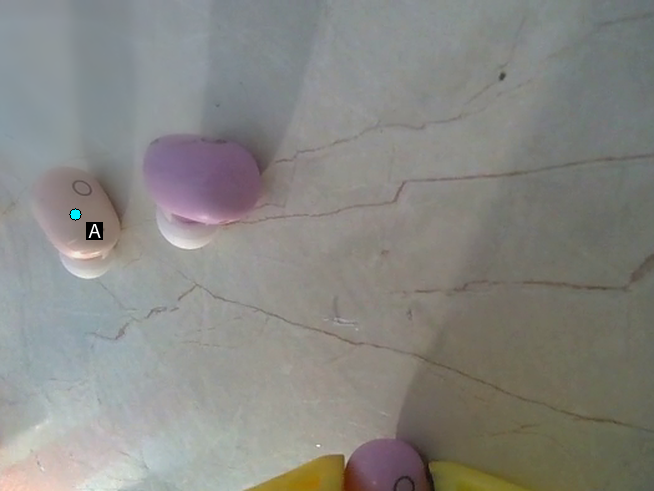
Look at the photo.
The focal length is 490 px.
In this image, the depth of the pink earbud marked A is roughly 4.3 inches.
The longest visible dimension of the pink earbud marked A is 1.0 inches.
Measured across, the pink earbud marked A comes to 0.6 inches.
